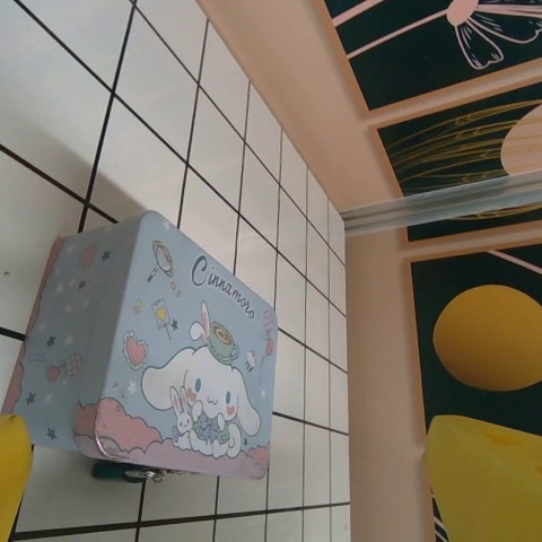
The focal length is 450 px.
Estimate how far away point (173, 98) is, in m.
0.415
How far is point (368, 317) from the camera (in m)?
0.835
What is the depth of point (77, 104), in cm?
31.0
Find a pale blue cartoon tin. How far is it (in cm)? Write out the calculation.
Position in the image: (145, 367)
Edge pixels: (131, 462), (172, 225)
Size in pixels = √((172 − 131)² + (462 − 225)²) = 241 px
True size ≈ 12.7 cm
Distance from the camera = focal length × true size ÷ size in pixels = 450 × 12.7 ÷ 241 = 23.7 cm
